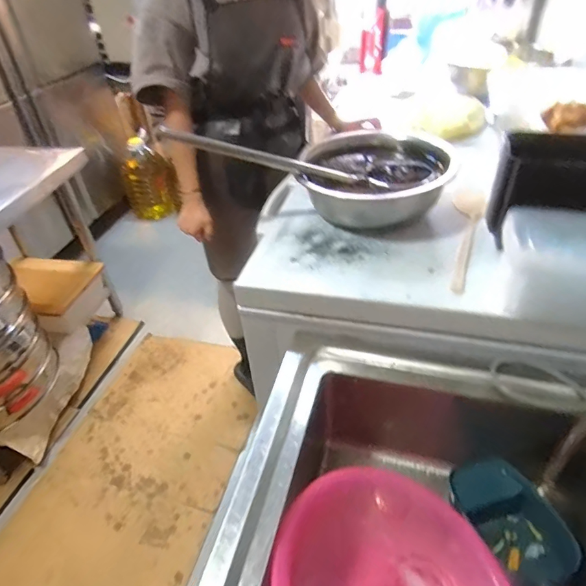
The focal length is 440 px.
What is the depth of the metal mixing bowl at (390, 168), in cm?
92.8
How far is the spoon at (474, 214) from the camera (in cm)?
83.8
